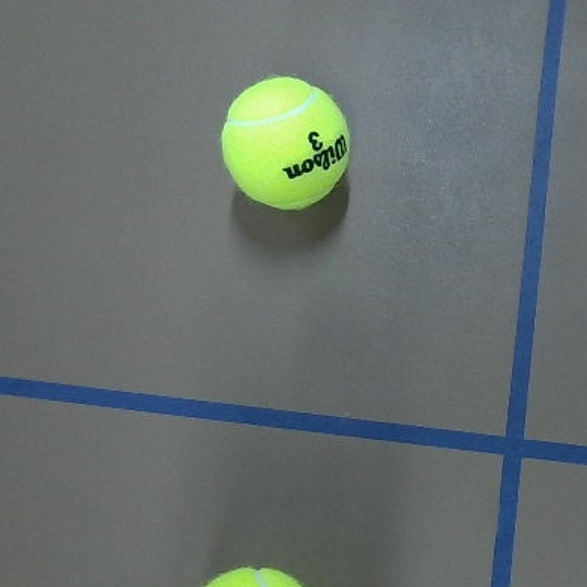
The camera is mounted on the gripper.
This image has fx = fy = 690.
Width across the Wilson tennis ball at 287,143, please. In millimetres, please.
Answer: 68 millimetres.
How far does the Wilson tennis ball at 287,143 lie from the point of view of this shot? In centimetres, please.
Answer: 35.2 centimetres.
